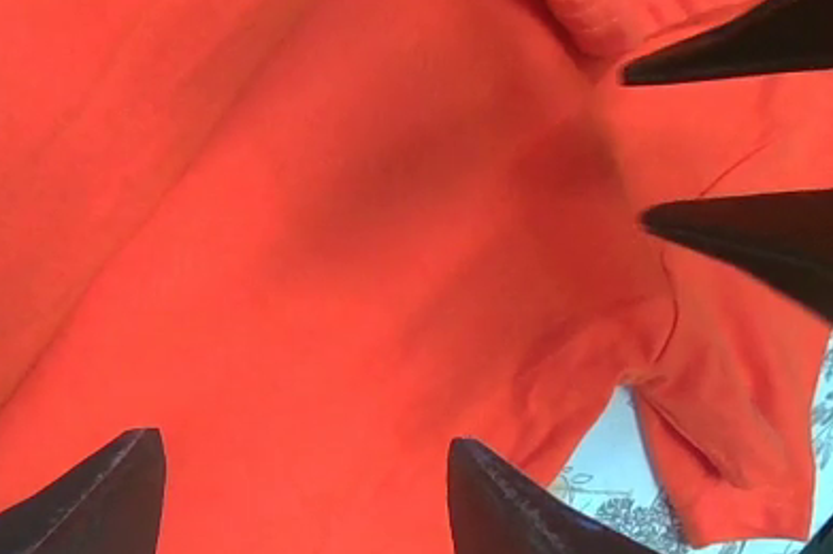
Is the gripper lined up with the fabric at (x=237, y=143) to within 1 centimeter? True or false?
False.
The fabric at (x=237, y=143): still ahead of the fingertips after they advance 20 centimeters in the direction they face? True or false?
False.
